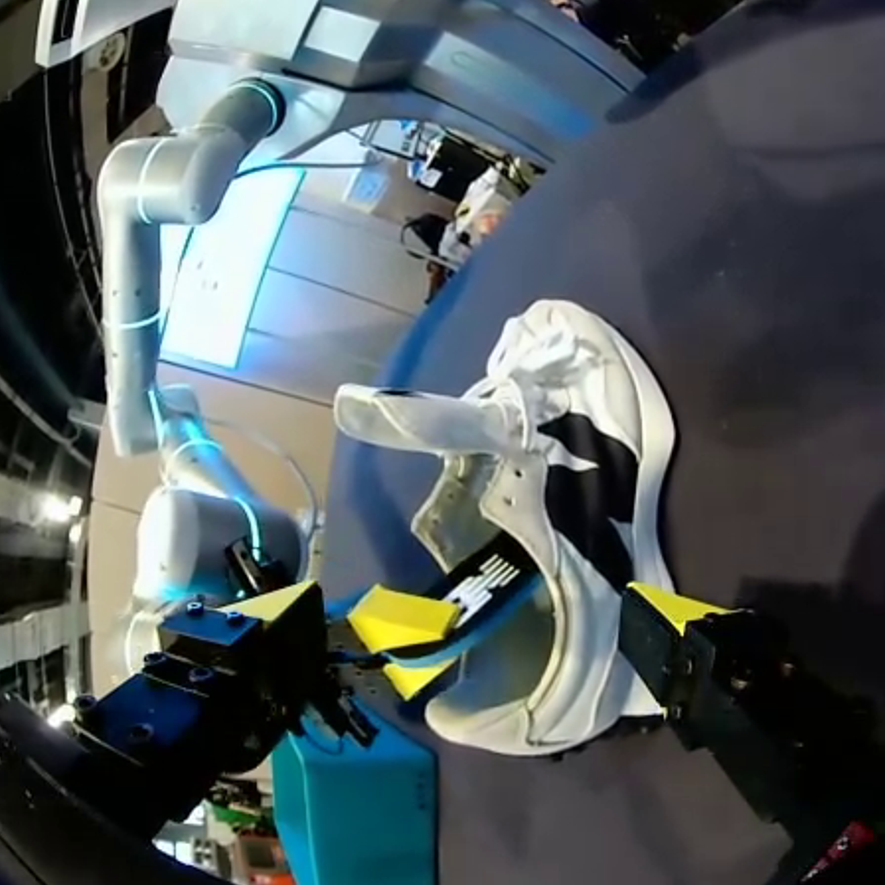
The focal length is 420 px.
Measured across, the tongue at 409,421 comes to 25 millimetres.
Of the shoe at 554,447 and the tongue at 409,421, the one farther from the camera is the shoe.
